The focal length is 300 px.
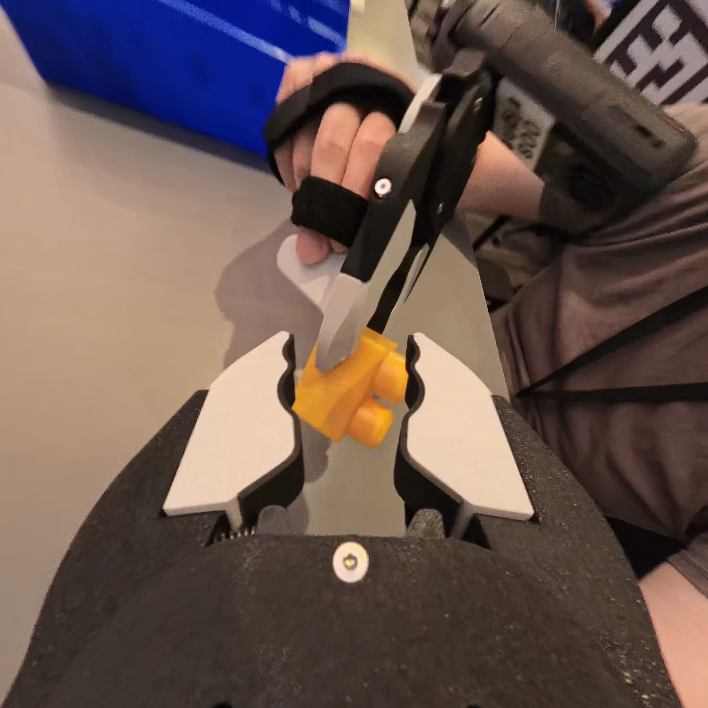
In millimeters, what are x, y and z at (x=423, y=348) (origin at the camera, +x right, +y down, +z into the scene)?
(27, -2, 115)

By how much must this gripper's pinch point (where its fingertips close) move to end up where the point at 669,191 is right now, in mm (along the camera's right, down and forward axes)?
(303, -148, 140)

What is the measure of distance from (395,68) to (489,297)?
1.506 ft

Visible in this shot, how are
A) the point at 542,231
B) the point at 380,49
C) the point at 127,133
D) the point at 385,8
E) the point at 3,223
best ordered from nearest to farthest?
1. the point at 3,223
2. the point at 127,133
3. the point at 380,49
4. the point at 385,8
5. the point at 542,231

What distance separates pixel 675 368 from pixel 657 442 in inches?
2.88

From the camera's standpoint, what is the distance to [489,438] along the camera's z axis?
3.05 inches

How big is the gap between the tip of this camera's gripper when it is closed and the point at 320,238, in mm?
51

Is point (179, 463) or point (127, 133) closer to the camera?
point (179, 463)

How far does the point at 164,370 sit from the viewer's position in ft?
0.737

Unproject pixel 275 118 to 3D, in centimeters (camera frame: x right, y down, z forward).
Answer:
(-3.8, -11.4, 14.4)

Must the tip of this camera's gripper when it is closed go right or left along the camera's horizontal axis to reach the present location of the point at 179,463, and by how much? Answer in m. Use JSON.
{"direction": "left", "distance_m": 0.040}

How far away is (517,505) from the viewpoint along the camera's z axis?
6.2 cm

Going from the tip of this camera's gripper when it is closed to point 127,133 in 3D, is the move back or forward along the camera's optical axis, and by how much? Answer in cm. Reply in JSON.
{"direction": "forward", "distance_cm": 13.4}

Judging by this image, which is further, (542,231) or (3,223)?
(542,231)

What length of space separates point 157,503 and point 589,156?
184 mm

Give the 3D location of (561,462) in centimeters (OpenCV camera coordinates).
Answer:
(25.6, 13.4, 36.6)

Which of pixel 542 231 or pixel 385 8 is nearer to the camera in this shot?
pixel 385 8

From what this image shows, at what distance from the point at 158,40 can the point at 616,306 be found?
1.624 ft

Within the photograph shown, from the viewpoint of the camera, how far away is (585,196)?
135 mm

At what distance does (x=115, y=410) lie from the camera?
8.03 inches

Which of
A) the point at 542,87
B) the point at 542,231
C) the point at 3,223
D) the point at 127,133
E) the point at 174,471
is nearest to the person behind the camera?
the point at 174,471

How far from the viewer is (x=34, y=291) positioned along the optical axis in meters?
0.208

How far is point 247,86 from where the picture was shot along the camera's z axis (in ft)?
0.877

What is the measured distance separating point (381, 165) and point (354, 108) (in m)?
0.046

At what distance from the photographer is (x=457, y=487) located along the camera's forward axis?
0.066 m

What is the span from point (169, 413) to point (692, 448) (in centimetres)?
44.4

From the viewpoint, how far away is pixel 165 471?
0.067m
